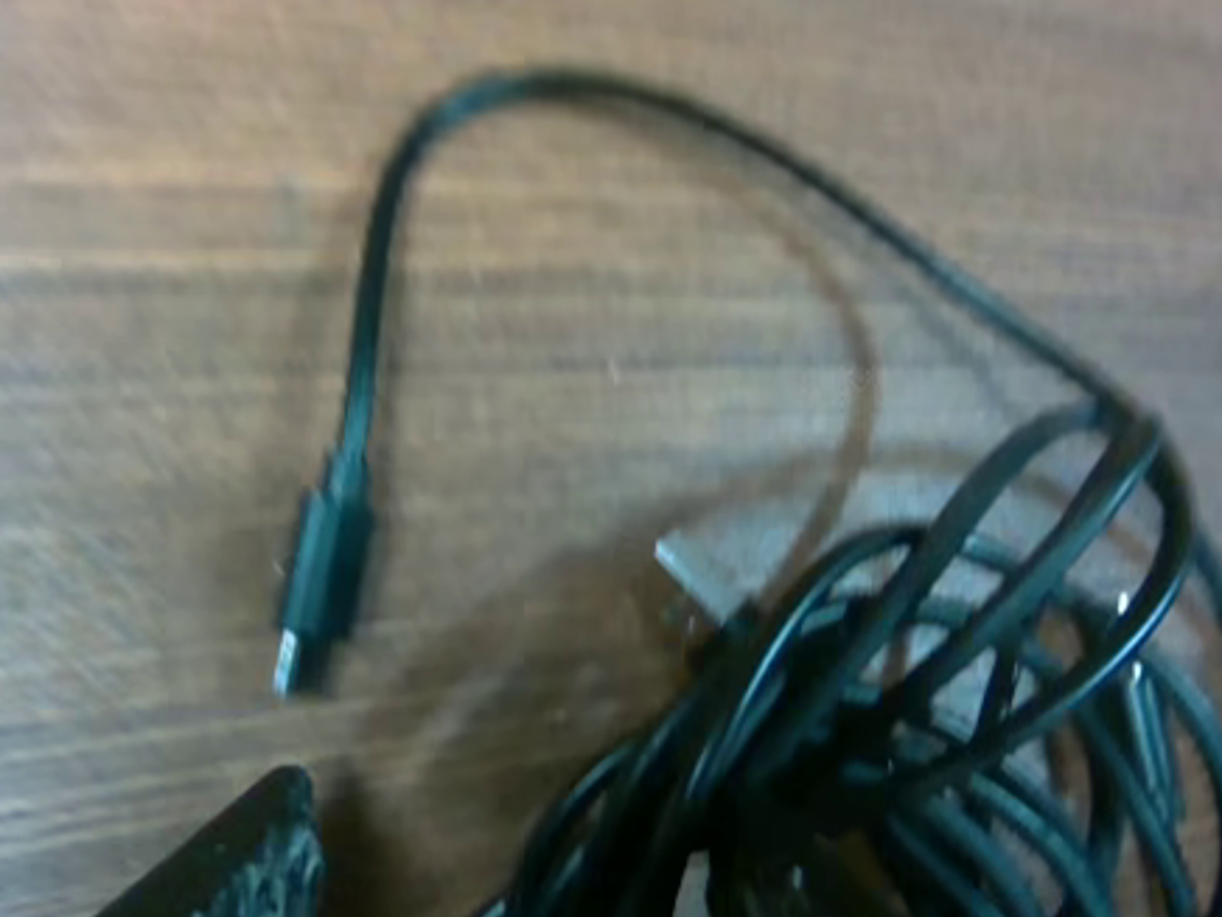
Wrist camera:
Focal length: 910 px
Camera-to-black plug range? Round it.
4 inches or so.
